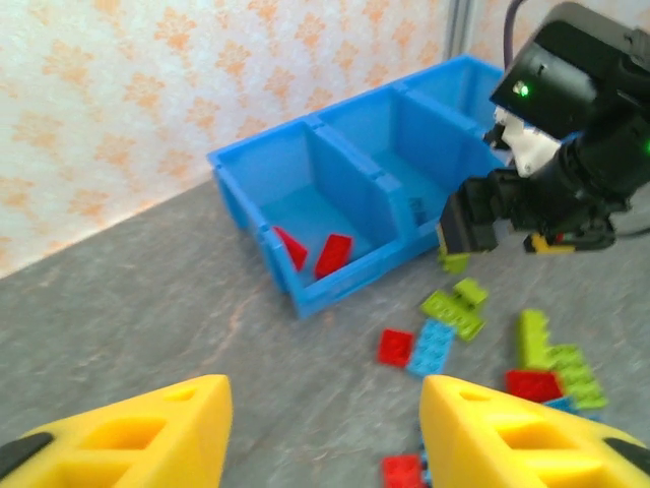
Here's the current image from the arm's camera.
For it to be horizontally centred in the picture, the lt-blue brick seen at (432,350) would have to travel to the left.
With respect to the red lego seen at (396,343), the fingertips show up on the left side of the frame.
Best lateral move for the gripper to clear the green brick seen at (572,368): left.
